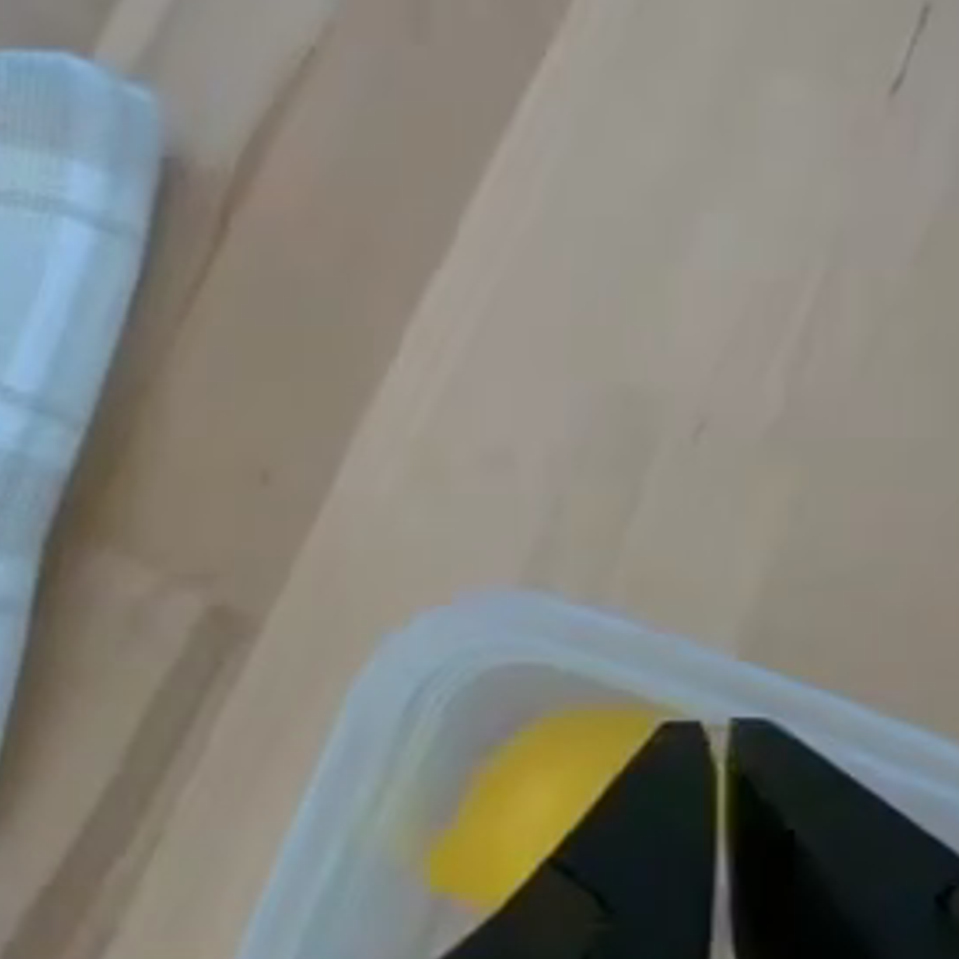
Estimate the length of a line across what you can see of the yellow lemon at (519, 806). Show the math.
Physical size ≈ 4.5 cm
Edges: (446, 894), (600, 709)
Apparent size = √((600 - 446)² + (894 - 709)²) = 241 px
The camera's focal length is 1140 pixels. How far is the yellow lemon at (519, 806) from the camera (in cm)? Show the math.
Depth = focal length × physical size / apparent size = 1140 × 4.5 / 241 = 21.3 cm
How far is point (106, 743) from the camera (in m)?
0.232
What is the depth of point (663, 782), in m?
0.089
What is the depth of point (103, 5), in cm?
24.7
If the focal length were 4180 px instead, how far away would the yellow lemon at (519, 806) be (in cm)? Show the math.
Depth = focal length × physical size / apparent size = 4180 × 4.5 / 241 = 78.0 cm
